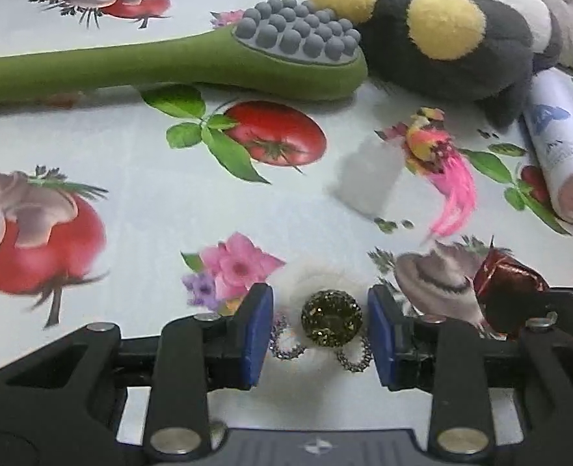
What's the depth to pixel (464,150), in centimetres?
37.5
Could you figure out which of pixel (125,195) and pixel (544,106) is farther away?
pixel (544,106)
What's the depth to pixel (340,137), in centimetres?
32.9
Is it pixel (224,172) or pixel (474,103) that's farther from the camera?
pixel (474,103)
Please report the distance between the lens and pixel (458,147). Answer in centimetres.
37.6
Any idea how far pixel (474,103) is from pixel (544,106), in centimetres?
7.1
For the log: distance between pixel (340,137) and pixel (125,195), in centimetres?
15.8
